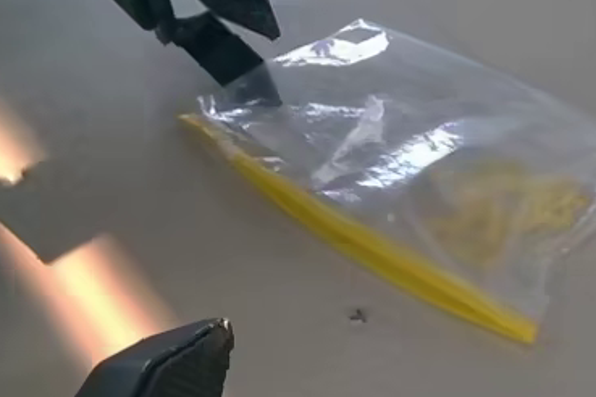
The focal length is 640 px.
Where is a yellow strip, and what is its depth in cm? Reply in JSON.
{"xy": [399, 265], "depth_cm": 28.5}
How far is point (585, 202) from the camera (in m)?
0.359
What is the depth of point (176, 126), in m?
0.343
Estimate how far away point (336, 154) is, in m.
0.336
